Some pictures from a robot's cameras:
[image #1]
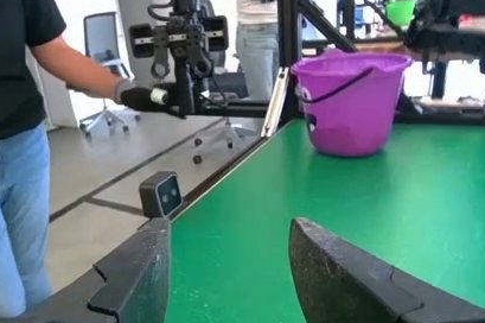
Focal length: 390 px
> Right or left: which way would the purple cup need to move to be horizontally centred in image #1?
left
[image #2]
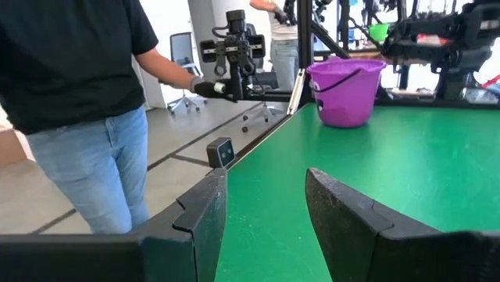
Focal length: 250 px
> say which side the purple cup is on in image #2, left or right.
right
